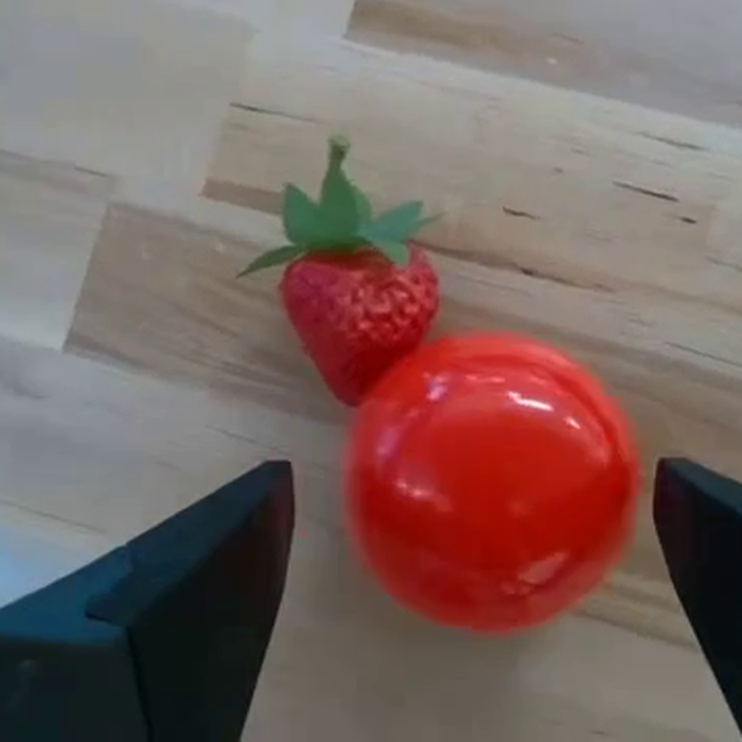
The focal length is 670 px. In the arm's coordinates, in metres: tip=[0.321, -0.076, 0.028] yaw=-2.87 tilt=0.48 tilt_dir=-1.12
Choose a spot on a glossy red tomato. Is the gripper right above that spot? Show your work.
Glossy red tomato: at (491, 481)
Going straight down, the gripper lands at: (483, 486)
Offset right in the picture ~ 0.001 m
Offset up in the picture ~ 0.001 m
Picture right, in the arm's axes = (cos(yaw), sin(yaw)) = (cos(-2.87), sin(-2.87)) = (-0.963, -0.268)
Picture up, in the arm's axes = (-sin(yaw), cos(yaw)) = (0.268, -0.963)
Move = offset right * picture right + offset up * picture up = 0.001 * (-0.963, -0.268) + 0.001 * (0.268, -0.963) = (-0.001, -0.001) m
Target = tip + move = (0.321, -0.076) + (-0.001, -0.001) = (0.320, -0.077) m
Distance to move = sqrt((-0.001)**2 + (-0.001)**2) = 0.001 m
Lined up (within 0.02 m)? 0.001 < 0.02, so yes
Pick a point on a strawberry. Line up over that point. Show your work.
Strawberry: at (359, 310)
Going straight down, the gripper lands at: (483, 486)
Offset right in the picture ~ -0.022 m
Offset up in the picture ~ 0.031 m
Picture right, in the arm's axes = (cos(yaw), sin(yaw)) = (cos(-2.87), sin(-2.87)) = (-0.963, -0.268)
Picture up, in the arm's axes = (-sin(yaw), cos(yaw)) = (0.268, -0.963)
Move = offset right * picture right + offset up * picture up = -0.022 * (-0.963, -0.268) + 0.031 * (0.268, -0.963) = (0.029, -0.024) m
Target = tip + move = (0.321, -0.076) + (0.029, -0.024) = (0.350, -0.100) m
Distance to move = sqrt(0.029**2 + (-0.024)**2) = 0.038 m
Lined up to begin with (within 0.02 m)? 0.038 >= 0.02, so no
